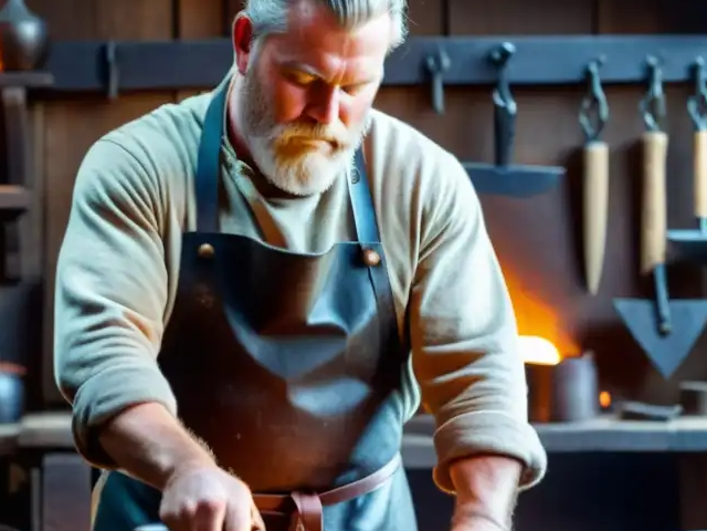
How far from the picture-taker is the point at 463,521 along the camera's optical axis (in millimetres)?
1996

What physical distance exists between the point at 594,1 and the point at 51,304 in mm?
2050

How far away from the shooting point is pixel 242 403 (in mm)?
2425

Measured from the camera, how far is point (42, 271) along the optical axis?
4.11m

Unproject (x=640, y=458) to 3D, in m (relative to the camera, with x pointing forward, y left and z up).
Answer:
(4.28, -0.96, -0.65)

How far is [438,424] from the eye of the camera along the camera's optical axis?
7.58 ft

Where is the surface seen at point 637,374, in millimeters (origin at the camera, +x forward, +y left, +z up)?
(4212, -933, -358)

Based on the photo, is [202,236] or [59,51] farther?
[59,51]

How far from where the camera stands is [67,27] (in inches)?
164

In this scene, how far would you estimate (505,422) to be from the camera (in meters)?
2.18

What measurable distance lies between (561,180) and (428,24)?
0.68 m

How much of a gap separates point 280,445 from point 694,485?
1939 mm

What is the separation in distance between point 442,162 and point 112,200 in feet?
2.16

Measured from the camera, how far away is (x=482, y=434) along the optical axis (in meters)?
2.15

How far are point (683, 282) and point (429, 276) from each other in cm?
201

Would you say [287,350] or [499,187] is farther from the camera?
[499,187]

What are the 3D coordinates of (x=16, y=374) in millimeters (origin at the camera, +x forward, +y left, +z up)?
(3879, 1046, -337)

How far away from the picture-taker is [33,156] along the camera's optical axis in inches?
161

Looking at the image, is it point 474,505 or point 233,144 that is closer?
point 474,505

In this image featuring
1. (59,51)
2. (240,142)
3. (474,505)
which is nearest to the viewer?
(474,505)

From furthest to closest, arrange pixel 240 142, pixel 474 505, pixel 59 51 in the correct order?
pixel 59 51
pixel 240 142
pixel 474 505

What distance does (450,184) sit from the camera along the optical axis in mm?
2485

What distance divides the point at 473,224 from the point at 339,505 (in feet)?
1.99
